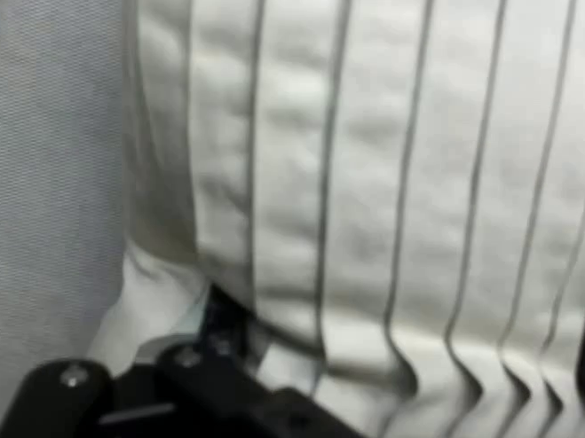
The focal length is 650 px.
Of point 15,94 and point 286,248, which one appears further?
point 15,94

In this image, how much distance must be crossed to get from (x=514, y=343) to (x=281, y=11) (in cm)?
8.5

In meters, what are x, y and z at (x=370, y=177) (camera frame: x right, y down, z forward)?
(0.015, -0.008, 0.128)

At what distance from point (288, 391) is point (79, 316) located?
10.51 inches

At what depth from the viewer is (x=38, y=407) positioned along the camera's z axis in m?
0.10

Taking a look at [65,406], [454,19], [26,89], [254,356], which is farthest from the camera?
[26,89]

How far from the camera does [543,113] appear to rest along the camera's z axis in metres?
0.12

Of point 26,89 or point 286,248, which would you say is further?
point 26,89

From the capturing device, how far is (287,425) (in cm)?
9.0

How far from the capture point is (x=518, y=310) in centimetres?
13.8

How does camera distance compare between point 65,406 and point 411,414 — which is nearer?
point 65,406

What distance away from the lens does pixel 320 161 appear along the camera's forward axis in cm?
12.9

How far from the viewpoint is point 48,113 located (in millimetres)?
304

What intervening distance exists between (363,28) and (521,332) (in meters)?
0.07

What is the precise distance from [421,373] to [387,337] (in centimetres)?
1.0

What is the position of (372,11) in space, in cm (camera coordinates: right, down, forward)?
(1.5, -3.8, 12.2)

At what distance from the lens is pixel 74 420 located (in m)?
0.10

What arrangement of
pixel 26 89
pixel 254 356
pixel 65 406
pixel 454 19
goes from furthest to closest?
pixel 26 89, pixel 254 356, pixel 454 19, pixel 65 406

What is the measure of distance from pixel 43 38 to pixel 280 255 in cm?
21.2

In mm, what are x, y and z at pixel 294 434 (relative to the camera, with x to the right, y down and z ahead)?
(0, 30, 88)

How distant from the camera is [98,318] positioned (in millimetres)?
342

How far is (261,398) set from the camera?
97mm

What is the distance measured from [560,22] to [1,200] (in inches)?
10.77
